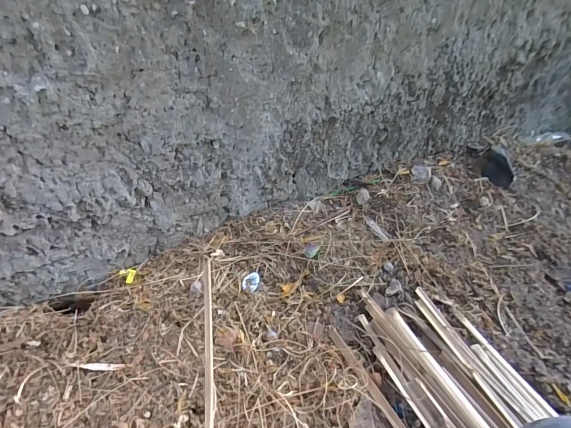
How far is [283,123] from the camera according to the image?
3.259 ft

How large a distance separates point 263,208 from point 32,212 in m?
0.62

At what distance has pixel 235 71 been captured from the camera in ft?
2.71

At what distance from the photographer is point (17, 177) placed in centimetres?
75.3

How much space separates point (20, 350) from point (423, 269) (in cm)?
108.8

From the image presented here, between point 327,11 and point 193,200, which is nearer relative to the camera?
point 327,11

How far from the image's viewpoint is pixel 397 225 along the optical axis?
1172 millimetres

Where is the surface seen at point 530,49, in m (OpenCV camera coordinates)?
(0.974, -0.653, 1.368)

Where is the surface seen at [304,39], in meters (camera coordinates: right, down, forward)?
(0.049, -0.439, 0.862)

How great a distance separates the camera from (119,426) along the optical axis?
733 millimetres

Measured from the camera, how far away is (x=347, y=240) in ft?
3.60

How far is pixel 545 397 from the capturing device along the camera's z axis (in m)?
0.77

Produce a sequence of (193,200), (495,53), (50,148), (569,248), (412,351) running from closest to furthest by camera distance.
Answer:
1. (50,148)
2. (412,351)
3. (193,200)
4. (569,248)
5. (495,53)

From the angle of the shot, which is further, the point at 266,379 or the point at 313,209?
the point at 313,209

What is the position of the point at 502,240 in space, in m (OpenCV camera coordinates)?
(0.749, 0.092, 1.187)

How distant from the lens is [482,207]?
1.28 m

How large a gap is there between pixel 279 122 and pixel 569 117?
1.82 m

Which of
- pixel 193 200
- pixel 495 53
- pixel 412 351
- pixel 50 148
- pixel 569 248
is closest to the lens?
pixel 50 148

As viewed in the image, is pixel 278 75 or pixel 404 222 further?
pixel 404 222

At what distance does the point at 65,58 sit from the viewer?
66.6 centimetres

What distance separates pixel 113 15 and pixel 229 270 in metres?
0.67

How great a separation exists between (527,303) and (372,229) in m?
0.48

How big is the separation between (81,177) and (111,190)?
71mm
